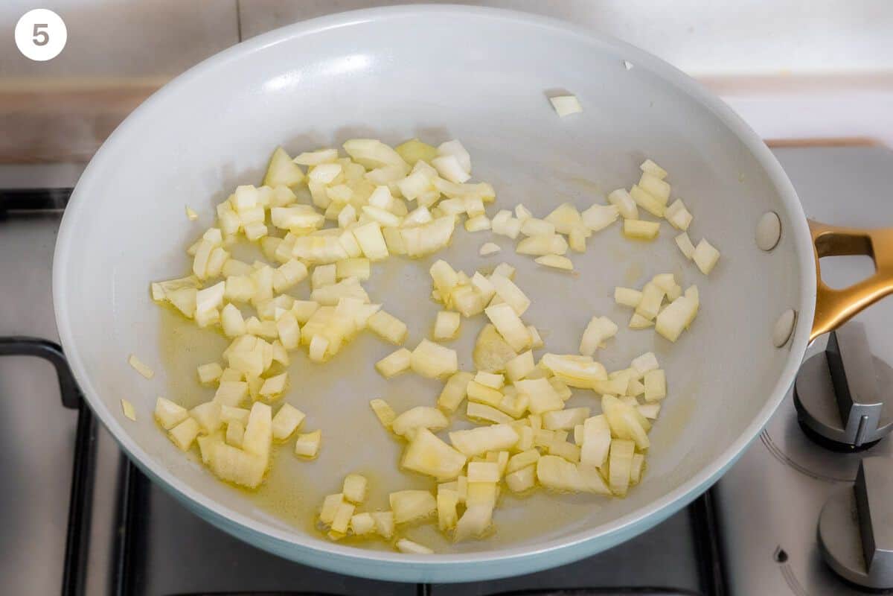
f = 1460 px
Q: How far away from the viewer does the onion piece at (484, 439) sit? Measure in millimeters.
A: I'd estimate 537 mm.
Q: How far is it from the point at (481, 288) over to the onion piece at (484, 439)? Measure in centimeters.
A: It comes to 7.4 cm.
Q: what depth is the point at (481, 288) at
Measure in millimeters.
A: The camera is 587 mm from the point at (481, 288).
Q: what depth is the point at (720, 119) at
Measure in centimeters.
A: 60.0 cm.
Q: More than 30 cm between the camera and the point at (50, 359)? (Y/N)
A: Y.
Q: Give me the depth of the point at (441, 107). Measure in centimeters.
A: 64.5 cm, roughly.
